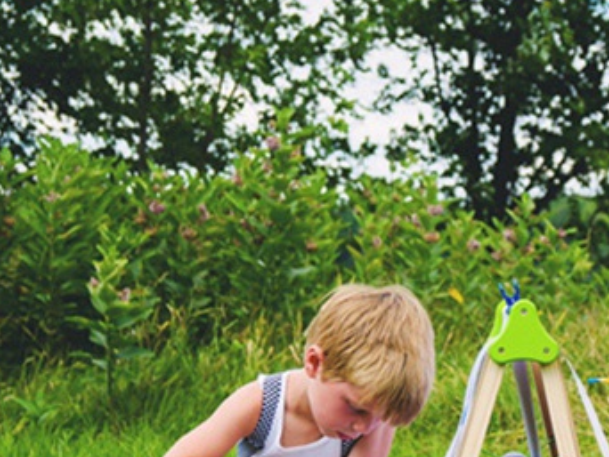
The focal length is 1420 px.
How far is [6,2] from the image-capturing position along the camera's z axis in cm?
1824

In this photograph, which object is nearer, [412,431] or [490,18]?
[412,431]

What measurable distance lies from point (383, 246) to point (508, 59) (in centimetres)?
1331

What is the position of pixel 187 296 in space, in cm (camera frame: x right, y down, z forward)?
(-65, 38, 806)

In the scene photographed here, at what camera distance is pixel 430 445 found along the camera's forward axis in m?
6.78

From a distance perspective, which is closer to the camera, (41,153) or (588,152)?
(41,153)

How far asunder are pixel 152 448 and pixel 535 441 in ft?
10.8

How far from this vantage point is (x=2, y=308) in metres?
7.96

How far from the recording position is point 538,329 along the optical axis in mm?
2979

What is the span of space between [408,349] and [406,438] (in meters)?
3.98

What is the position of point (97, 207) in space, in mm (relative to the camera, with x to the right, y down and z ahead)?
(-1148, -120, 8058)

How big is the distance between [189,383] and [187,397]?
17 cm

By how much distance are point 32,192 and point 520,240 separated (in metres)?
3.13

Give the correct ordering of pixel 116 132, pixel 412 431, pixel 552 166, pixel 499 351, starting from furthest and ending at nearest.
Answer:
pixel 552 166, pixel 116 132, pixel 412 431, pixel 499 351

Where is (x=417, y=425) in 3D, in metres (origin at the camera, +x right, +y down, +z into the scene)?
(0.57, 0.99, 7.13)

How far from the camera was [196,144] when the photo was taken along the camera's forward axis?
18117 millimetres

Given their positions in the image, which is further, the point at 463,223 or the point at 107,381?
the point at 463,223

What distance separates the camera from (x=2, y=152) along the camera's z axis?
324 inches

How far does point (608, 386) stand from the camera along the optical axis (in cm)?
743

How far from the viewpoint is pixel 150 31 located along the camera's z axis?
1742 centimetres

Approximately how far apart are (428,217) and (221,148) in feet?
33.2

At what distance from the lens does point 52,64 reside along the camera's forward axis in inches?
714

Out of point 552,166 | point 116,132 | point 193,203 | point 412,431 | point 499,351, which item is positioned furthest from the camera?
point 552,166
